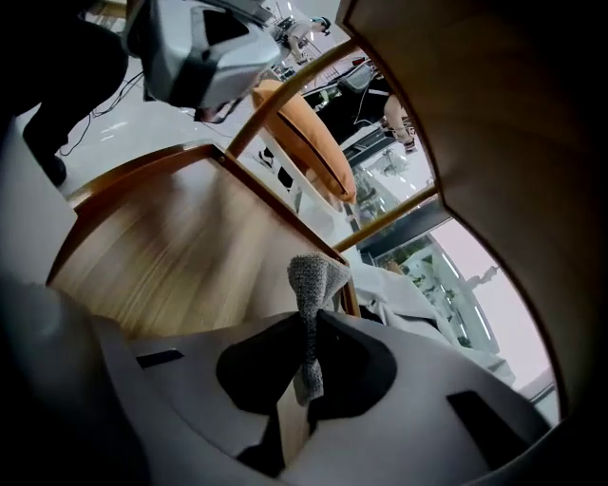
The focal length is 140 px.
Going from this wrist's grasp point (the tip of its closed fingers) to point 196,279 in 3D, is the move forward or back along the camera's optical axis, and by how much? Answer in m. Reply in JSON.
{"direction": "back", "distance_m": 0.022}

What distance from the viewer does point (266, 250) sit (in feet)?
0.502

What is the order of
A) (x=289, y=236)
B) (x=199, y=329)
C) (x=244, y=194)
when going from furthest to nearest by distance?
(x=289, y=236) → (x=244, y=194) → (x=199, y=329)

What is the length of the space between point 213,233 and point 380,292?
0.408 metres

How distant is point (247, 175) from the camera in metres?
0.163

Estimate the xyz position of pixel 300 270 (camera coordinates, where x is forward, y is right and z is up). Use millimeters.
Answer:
(103, -6, -21)

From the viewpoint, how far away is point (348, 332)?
0.074 meters

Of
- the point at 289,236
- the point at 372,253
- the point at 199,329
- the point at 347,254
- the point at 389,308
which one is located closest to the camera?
the point at 199,329

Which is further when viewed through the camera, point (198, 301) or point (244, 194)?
point (244, 194)

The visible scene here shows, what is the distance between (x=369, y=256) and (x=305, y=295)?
0.768 meters

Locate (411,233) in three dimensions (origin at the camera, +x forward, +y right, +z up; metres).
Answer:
(0.714, 0.580, 0.044)

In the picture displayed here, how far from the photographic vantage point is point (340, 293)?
8.95 inches

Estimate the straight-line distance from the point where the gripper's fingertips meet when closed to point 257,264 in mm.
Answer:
61

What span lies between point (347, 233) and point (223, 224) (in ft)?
2.544

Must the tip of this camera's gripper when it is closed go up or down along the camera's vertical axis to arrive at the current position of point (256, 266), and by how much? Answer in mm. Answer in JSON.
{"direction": "up", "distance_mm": 29}

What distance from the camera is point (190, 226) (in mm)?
95

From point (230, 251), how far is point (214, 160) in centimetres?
11.7

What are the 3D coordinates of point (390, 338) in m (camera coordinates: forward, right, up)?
(0.060, 0.042, -0.050)

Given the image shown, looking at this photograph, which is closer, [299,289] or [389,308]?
[299,289]

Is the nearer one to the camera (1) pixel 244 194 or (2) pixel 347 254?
(1) pixel 244 194

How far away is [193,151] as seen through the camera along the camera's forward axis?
0.107 meters

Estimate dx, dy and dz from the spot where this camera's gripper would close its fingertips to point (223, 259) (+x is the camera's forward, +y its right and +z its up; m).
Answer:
(0.003, -0.064, 0.038)

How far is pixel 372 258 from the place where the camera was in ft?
2.718

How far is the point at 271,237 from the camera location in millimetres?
167

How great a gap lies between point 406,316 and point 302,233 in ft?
1.199

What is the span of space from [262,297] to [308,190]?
344mm

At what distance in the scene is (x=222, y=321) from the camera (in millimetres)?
87
